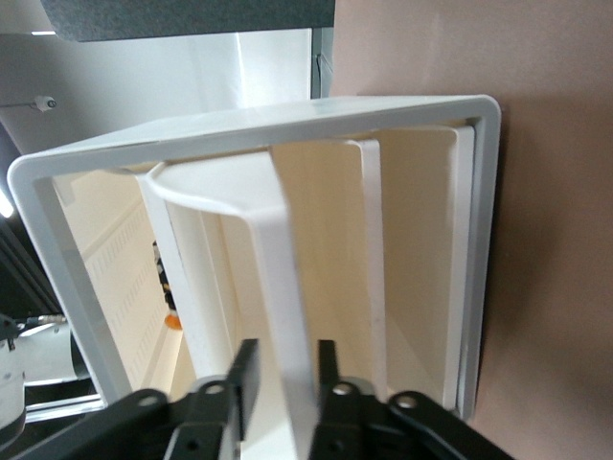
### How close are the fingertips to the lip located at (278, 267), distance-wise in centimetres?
5.8 cm away.

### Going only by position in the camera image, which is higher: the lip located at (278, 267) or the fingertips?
In the camera image, the lip located at (278, 267) appears higher than the fingertips.

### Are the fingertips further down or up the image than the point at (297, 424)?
The fingertips are further up in the image.

